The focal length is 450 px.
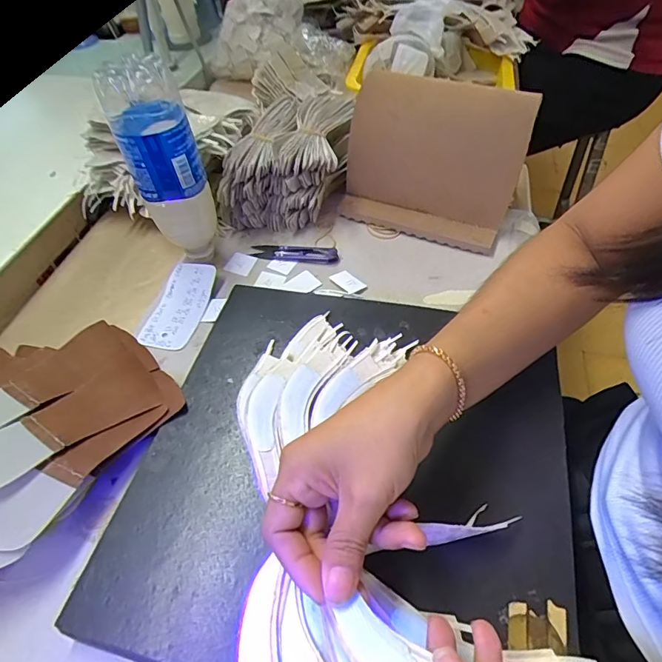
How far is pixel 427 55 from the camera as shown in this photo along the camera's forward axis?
688 millimetres

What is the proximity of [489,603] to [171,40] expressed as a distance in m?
0.971

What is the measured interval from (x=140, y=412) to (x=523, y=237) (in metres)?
0.427

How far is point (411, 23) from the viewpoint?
27.34 inches

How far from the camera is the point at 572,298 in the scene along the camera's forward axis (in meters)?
0.318

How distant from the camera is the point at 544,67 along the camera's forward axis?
3.254 ft

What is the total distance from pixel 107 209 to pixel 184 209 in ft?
0.599

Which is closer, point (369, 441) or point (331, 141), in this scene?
point (369, 441)

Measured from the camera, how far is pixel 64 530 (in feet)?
1.090

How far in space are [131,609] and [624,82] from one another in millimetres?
1255

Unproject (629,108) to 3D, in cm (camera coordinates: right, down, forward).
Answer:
(67.8, -50.5, 101.8)

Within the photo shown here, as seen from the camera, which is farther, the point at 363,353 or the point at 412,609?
the point at 363,353

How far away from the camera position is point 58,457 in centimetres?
32.6

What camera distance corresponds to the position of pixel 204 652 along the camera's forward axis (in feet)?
0.872

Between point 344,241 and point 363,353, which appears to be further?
point 344,241

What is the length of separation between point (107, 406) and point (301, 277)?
8.89 inches

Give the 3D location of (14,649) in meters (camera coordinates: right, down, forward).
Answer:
(-0.202, 0.203, 0.286)

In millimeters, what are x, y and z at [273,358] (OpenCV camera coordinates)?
(-49, 23, 384)

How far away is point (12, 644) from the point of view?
0.944ft

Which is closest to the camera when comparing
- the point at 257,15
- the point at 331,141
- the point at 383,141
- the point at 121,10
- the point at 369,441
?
the point at 369,441

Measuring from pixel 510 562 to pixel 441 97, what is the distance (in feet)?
1.429

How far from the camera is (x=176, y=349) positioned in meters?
0.431

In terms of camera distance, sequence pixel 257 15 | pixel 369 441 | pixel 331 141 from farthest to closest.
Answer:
pixel 257 15 > pixel 331 141 > pixel 369 441
